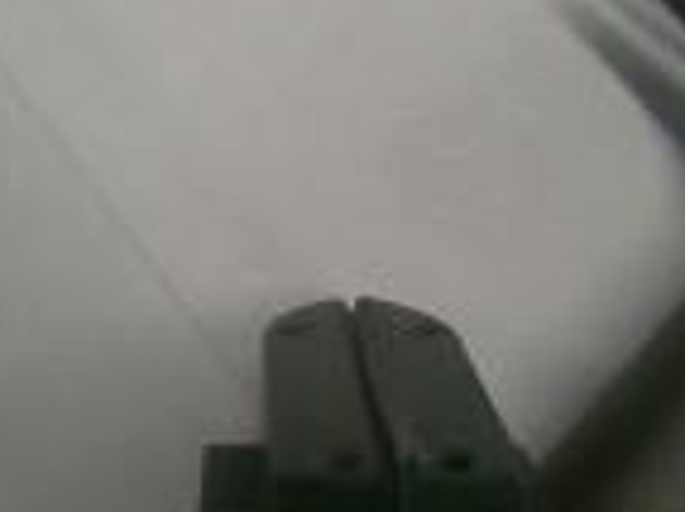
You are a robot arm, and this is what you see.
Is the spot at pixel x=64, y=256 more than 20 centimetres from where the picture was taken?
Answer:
No.
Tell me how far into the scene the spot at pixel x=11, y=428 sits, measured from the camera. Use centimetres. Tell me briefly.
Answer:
The camera is separated from the spot at pixel x=11, y=428 by 11.2 centimetres.
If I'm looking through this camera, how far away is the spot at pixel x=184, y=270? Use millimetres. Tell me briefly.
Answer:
The spot at pixel x=184, y=270 sits 115 millimetres from the camera.
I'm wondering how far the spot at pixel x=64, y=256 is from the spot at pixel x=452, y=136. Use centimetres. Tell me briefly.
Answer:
From the spot at pixel x=452, y=136 to the spot at pixel x=64, y=256 it is 4.5 centimetres.
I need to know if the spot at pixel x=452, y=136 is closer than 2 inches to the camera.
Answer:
No.
